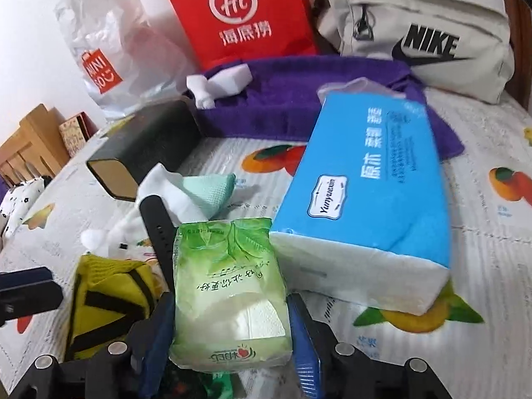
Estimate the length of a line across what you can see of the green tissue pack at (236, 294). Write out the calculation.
Real size: about 4.8 cm
Endpoints: (176, 299), (285, 291)
Apparent size = sqrt((285 - 176)^2 + (299 - 291)^2) = 109 px
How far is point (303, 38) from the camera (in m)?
0.331
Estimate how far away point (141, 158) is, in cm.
23.3
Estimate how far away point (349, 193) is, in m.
0.112
